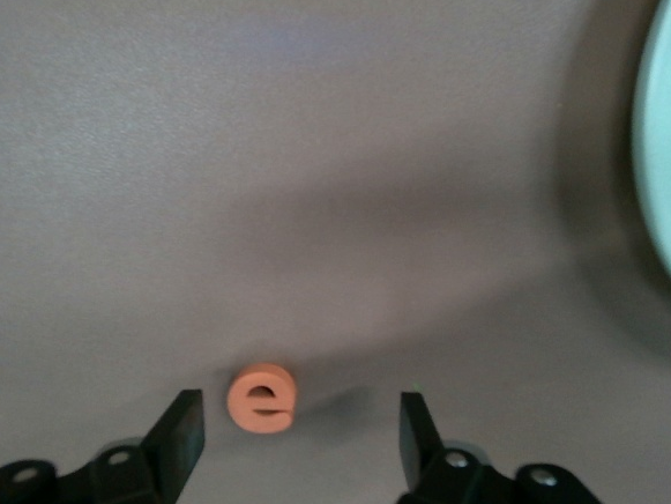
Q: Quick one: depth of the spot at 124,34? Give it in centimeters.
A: 14.9
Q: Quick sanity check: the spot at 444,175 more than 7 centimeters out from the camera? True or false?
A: true
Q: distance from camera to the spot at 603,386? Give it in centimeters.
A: 18.0
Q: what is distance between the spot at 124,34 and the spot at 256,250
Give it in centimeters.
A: 8.6
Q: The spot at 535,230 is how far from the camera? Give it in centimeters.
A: 16.6
